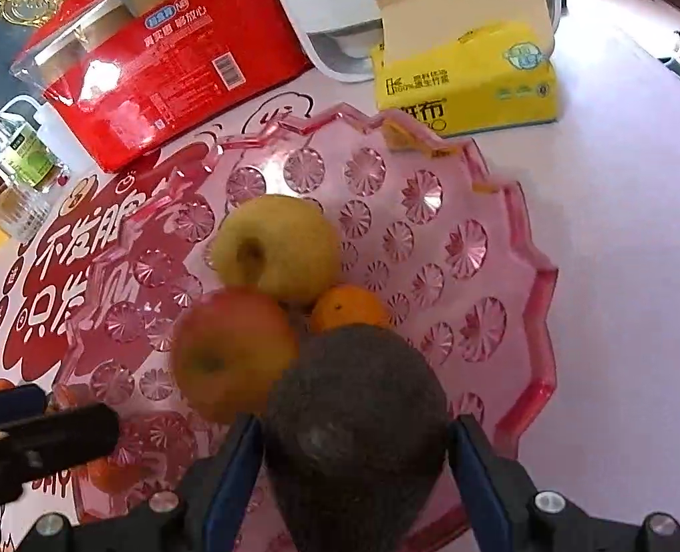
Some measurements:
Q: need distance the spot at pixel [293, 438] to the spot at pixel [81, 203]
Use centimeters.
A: 52.2 centimeters.
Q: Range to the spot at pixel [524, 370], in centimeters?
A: 13.0 centimeters.
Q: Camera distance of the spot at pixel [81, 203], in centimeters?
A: 46.8 centimeters.
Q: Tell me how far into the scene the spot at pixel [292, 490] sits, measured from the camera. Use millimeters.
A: 93 millimeters.
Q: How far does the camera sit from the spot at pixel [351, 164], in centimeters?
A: 24.4 centimeters.
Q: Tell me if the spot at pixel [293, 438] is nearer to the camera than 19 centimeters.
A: Yes.
